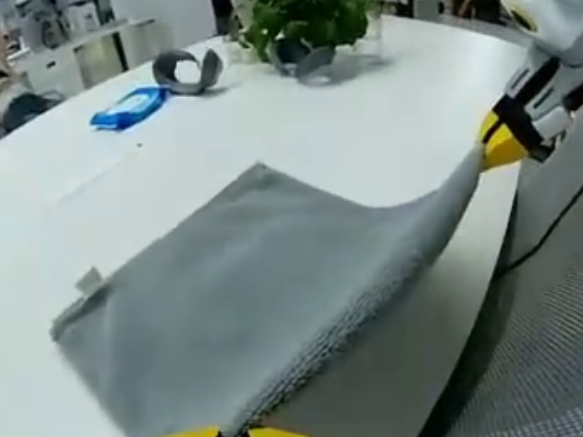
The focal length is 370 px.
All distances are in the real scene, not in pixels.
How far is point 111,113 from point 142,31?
2.941 metres

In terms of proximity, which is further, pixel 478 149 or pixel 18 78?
pixel 18 78

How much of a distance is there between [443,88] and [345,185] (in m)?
0.504

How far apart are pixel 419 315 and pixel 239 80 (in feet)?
2.421

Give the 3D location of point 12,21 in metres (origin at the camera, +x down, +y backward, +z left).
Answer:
(-3.543, -4.152, 4.434)

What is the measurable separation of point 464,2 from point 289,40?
7.380 metres

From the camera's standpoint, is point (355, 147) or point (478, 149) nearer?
point (478, 149)

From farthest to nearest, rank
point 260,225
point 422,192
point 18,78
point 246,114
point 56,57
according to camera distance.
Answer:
point 56,57
point 18,78
point 246,114
point 422,192
point 260,225

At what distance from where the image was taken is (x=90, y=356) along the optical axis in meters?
0.291

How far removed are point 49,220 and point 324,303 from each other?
43.1 cm

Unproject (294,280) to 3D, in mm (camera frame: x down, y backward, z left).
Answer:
(59, -349, -3)

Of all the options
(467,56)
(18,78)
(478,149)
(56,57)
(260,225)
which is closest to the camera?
(478,149)

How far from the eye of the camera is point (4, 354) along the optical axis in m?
0.288

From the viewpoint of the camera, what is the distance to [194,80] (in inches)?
35.64

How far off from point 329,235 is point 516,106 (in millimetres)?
238

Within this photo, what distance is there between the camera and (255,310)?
32.0cm

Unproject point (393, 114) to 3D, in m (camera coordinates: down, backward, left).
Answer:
(-0.198, -0.659, -0.195)

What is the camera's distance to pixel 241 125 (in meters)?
0.646

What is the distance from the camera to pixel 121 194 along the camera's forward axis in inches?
19.79

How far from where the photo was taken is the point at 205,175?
0.521 m

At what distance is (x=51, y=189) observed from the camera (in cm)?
54.4

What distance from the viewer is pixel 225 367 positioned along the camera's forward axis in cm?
27.2

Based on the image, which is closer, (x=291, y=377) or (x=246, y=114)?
(x=291, y=377)
